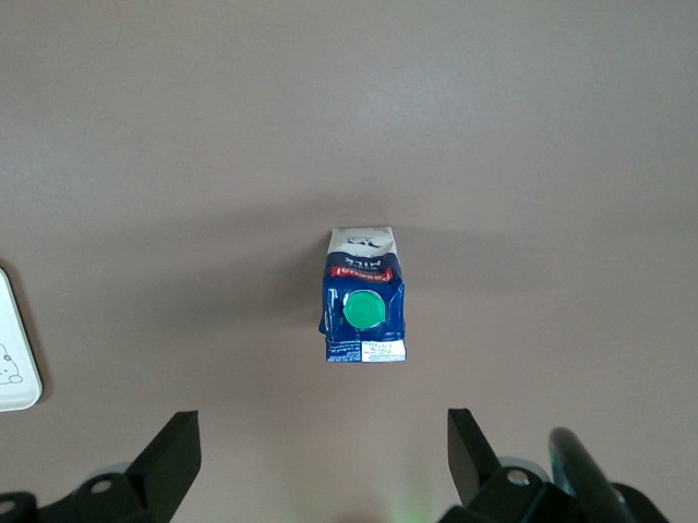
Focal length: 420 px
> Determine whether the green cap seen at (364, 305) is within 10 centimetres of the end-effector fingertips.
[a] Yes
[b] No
b
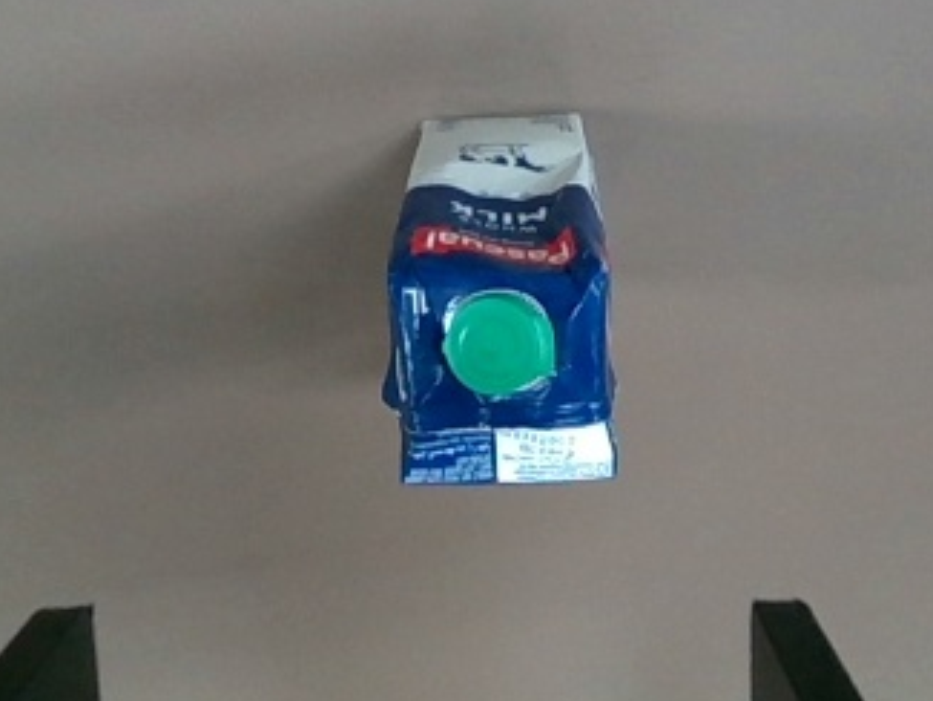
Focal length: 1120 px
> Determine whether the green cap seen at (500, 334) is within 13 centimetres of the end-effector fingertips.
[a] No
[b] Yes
a
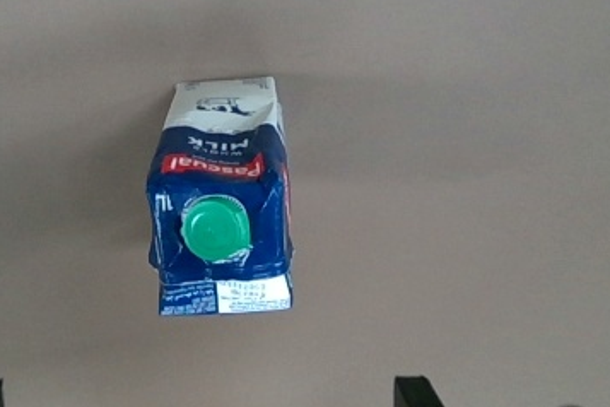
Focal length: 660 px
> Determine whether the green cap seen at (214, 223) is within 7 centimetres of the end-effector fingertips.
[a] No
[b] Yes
a
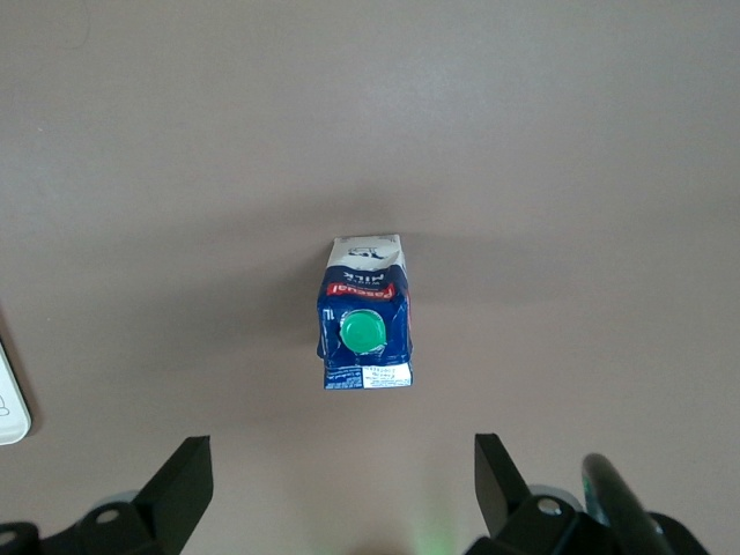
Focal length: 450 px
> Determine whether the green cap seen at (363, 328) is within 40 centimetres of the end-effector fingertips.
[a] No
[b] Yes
b
